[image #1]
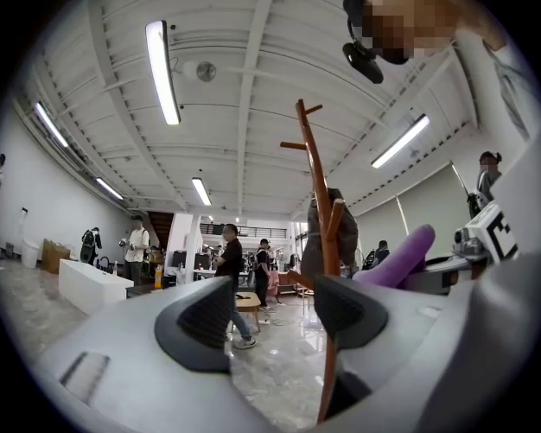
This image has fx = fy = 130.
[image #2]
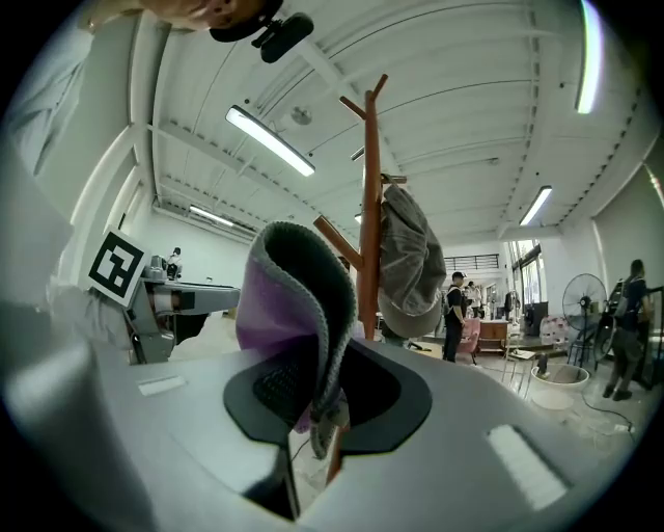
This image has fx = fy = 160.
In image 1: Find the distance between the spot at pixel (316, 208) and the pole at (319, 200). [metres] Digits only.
0.023
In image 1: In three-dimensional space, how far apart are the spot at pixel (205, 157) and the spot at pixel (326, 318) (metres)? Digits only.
2.646
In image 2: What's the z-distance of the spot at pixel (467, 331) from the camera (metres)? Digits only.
2.315
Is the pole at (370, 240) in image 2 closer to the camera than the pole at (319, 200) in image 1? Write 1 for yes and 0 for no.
1
